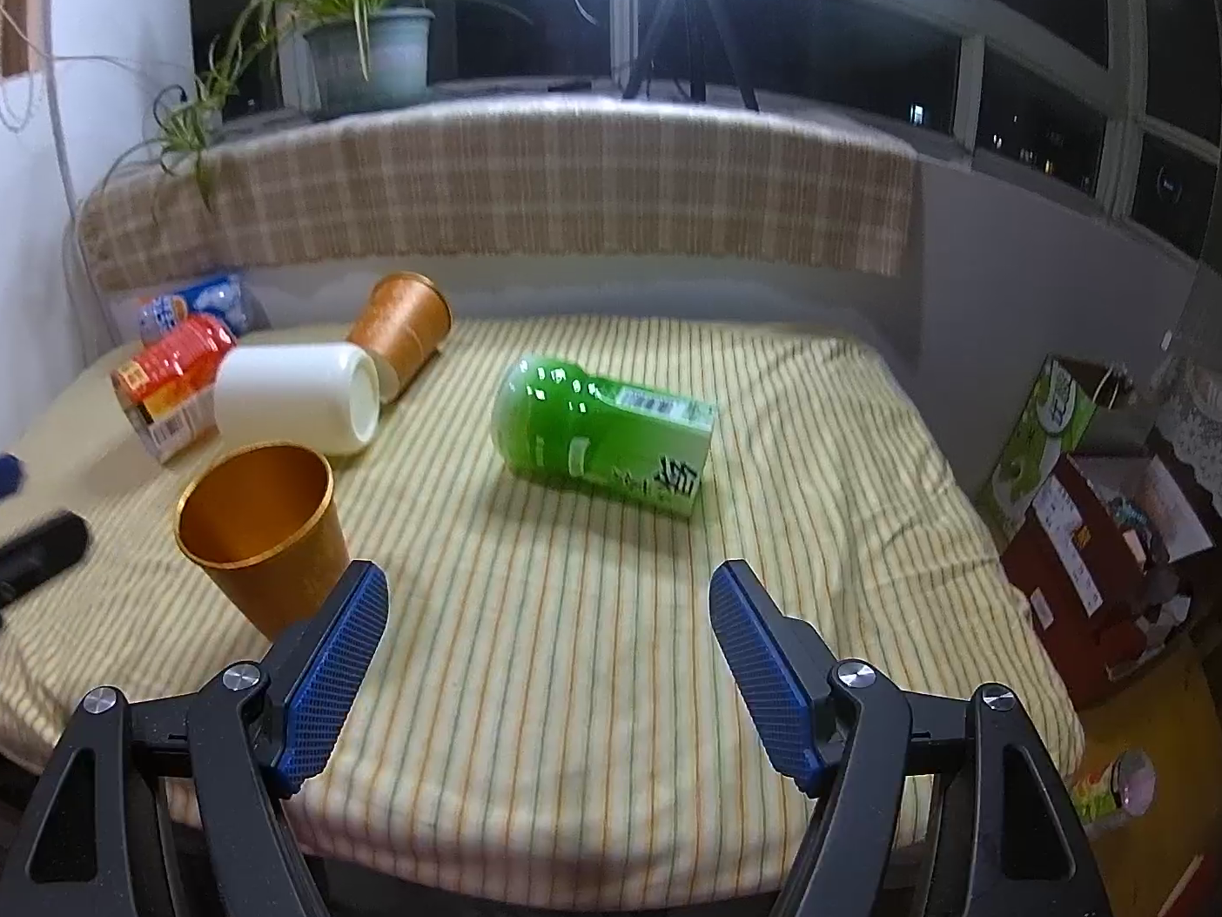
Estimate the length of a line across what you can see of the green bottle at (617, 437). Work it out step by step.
True span ≈ 11.5 cm
Edge pixels: (494, 407), (707, 460)
Span in the image = √((707 − 494)² + (460 − 407)²) = 219 px
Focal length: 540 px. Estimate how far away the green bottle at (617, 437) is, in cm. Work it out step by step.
Distance = focal length × true span ÷ span in the image = 540 × 11.5 ÷ 219 = 28.4 cm
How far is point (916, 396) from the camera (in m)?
0.526
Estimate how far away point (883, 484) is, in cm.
29.4
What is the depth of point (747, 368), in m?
0.390
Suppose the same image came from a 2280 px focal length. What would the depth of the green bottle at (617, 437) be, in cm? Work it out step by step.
Distance = focal length × true span ÷ span in the image = 2280 × 11.5 ÷ 219 = 119.7 cm
